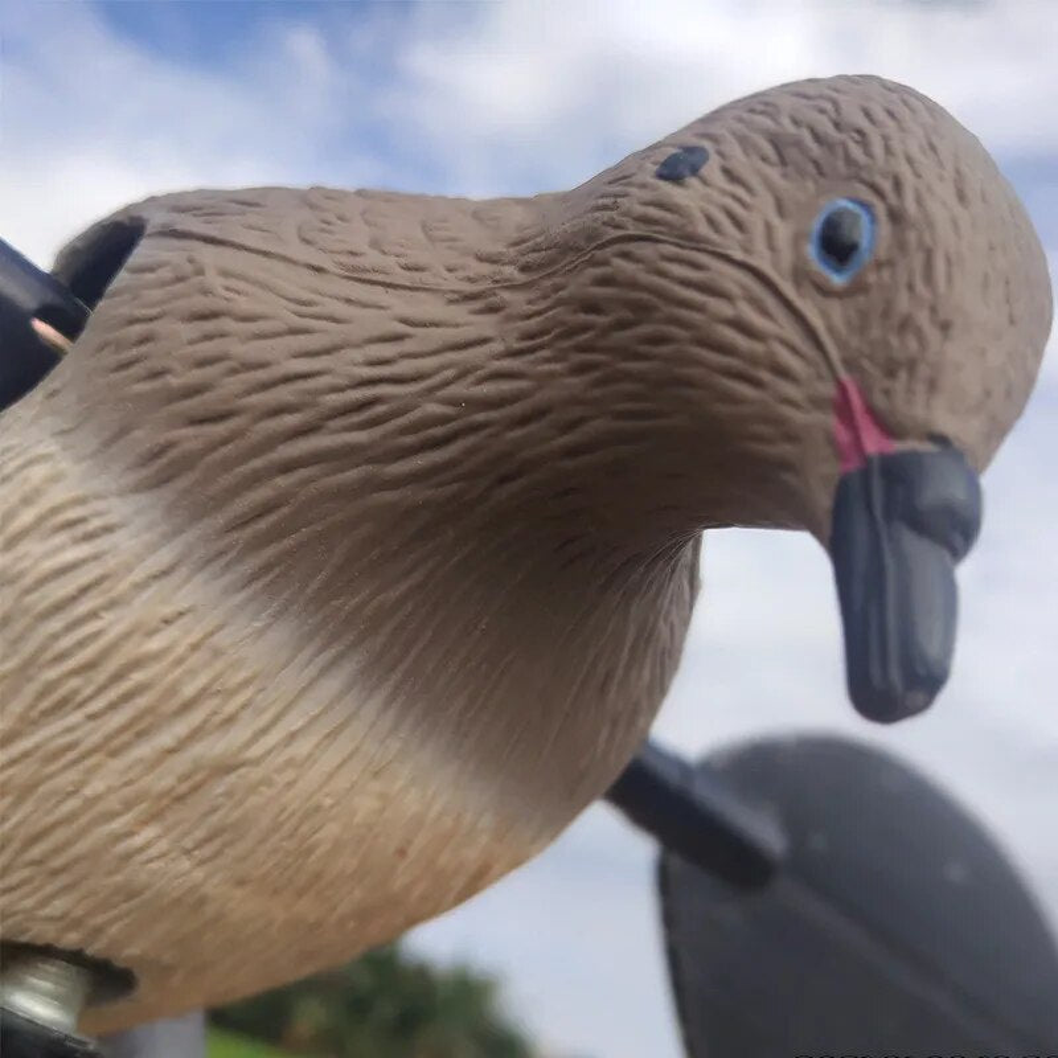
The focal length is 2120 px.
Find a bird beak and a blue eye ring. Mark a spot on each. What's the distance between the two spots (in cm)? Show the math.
Bird beak: pixel (902, 573), depth ≈ 16.8 cm
Blue eye ring: pixel (843, 238), depth ≈ 17.6 cm
Offset across the image ≈ 2.8 cm
Depth offset = 17.6 − 16.8 = 0.8 cm
Straight-line distance = √(offset across the image² + depth offset²) = √(2.8² + 0.8²) = 2.9 cm
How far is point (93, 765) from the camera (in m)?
0.194
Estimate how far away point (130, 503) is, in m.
0.199
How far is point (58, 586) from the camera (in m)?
0.196
